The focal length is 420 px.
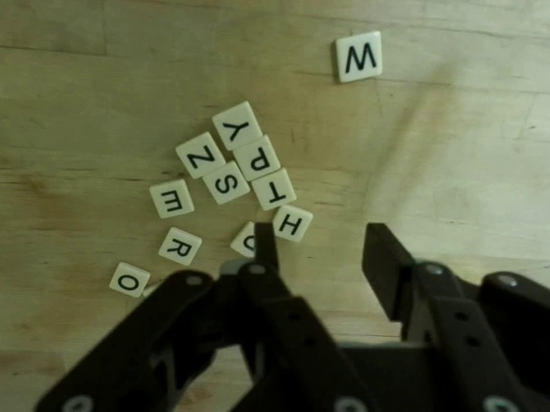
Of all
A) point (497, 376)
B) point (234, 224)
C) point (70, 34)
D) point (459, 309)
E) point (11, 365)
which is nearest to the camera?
point (497, 376)

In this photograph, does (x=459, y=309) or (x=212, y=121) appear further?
(x=212, y=121)

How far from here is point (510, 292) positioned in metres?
0.118

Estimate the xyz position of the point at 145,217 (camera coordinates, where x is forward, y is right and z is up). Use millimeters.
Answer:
(220, -70, -6)

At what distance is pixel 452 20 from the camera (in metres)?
0.189

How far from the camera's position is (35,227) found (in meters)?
0.218

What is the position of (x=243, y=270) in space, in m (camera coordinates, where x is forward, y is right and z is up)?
(0.125, -0.010, -0.019)

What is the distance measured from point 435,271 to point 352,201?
100mm

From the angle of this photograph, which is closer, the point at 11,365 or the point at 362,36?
the point at 362,36

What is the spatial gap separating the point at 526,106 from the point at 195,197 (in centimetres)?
16.7

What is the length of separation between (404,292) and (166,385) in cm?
7.9

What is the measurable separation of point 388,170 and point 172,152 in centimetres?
10.9

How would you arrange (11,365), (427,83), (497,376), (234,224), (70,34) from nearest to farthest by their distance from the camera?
(497,376)
(70,34)
(427,83)
(234,224)
(11,365)

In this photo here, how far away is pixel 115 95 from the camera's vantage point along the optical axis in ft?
0.622

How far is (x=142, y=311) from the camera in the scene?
10.2 cm

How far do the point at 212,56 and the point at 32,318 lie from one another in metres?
0.191

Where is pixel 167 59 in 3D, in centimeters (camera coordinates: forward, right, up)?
(18.4, -4.8, 6.5)

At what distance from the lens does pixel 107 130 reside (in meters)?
0.197

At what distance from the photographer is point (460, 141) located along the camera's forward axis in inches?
8.50

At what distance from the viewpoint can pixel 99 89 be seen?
0.616 ft

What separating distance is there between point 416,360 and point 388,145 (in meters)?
0.138

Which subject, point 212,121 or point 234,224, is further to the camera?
point 234,224

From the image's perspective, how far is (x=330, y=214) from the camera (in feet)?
0.751
